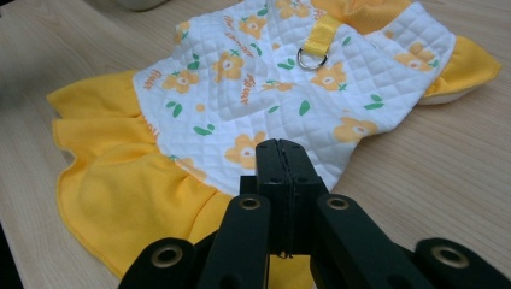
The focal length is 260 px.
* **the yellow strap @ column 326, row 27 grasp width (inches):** 0.7
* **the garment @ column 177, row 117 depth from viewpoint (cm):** 20.0
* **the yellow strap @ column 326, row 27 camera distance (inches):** 8.5
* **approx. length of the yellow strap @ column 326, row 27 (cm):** 3.5
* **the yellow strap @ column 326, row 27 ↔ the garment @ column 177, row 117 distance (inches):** 5.6
